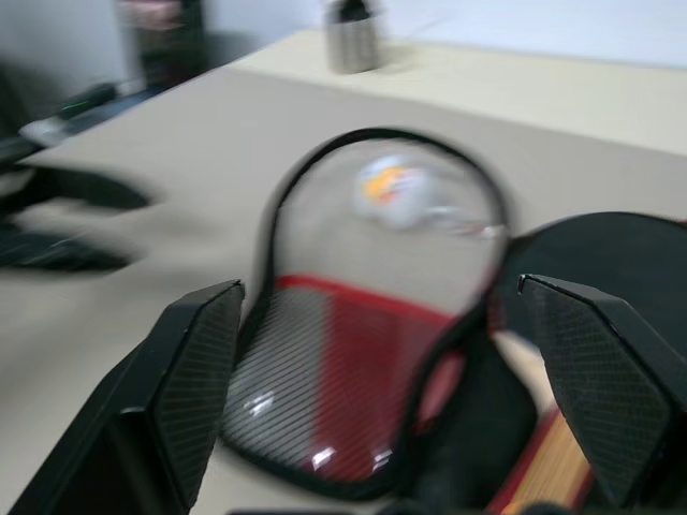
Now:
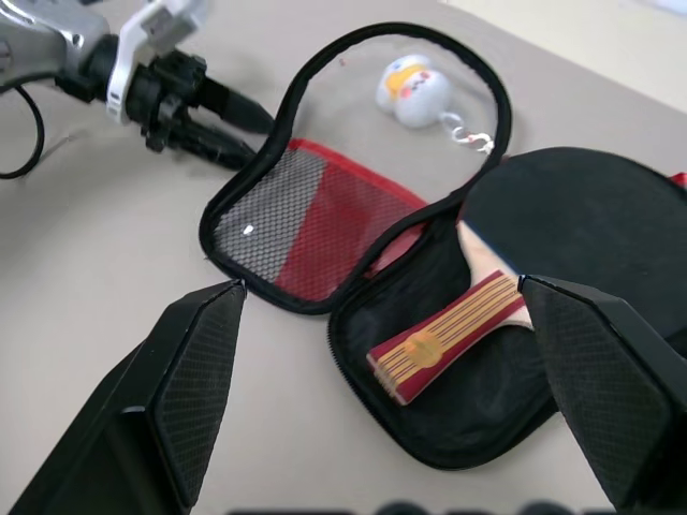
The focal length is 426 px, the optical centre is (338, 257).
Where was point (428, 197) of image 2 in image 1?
[450, 307]
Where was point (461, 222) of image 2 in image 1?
[498, 332]
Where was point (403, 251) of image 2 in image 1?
[446, 385]
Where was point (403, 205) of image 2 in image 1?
[425, 325]
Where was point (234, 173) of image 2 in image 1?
hidden
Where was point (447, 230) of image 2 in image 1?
[485, 343]
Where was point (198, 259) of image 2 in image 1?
hidden
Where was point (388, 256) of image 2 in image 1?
[431, 397]
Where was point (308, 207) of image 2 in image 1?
[319, 356]
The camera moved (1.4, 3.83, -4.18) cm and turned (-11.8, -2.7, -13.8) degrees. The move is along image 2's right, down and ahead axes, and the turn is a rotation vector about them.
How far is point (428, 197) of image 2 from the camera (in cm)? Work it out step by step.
Same point in image 1: (450, 307)
Lens distortion: small
With the camera's turn undone = (450, 307) rotated by (11.8, 2.7, 13.8) degrees = (466, 248)
Parallax in y = 248 - 197 = 51 px
Pixels from centre = 248 - 257 = -9 px
Depth = (focal length × move down - pixels from centre × move ahead) / parallax = (426 × 3.83 - (-9) × (-4.18)) / 51 = (1631.58 - 37.62) / 51 = 1593.96 / 51 = 31.3 cm
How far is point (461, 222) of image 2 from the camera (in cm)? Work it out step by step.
Same point in image 1: (498, 332)
Lens distortion: small
With the camera's turn undone = (498, 332) rotated by (11.8, 2.7, 13.8) degrees = (505, 283)
Parallax in y = 283 - 222 = 61 px
Pixels from centre = 283 - 257 = 26 px
Depth = (focal length × move down - pixels from centre × move ahead) / parallax = (426 × 3.83 - 26 × (-4.18)) / 61 = (1631.58 - (-108.68)) / 61 = 1740.26 / 61 = 28.5 cm
